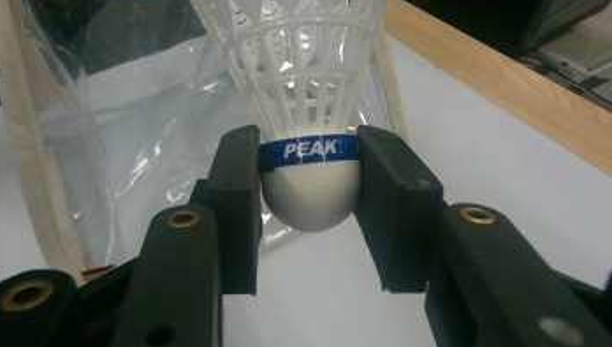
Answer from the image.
Prompt: What's nearer the camera in this picture, the bag at [127, 115] or the shuttlecock at [308, 88]?
Response: The shuttlecock.

Prompt: Estimate the camera's range to point [556, 92]. Round it. Spell it out.
Response: Forty-one centimetres.

Prompt: Quick one: point [500, 115] or point [85, 314], which is farther out from the camera?
Response: Point [500, 115].

Prompt: Find the depth of point [408, 150]. Round it. Spell it out.
Response: Nine centimetres.

Prompt: Quick one: depth of point [37, 259]? Round it. Spell it out.
Response: Twenty-six centimetres.

